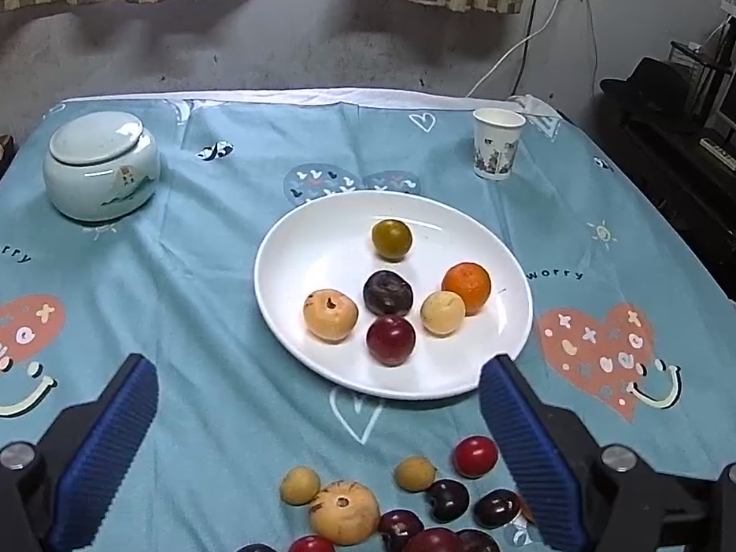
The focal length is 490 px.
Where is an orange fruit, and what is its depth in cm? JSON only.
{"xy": [467, 278], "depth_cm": 41.0}
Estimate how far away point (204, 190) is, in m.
0.536
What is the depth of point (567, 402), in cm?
35.9
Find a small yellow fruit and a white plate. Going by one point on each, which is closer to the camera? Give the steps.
Small yellow fruit: at (301, 484), depth ≈ 28.4 cm
White plate: at (318, 246), depth ≈ 47.6 cm
Comparison: 28.4 < 47.6
Answer: small yellow fruit
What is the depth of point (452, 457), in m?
0.320
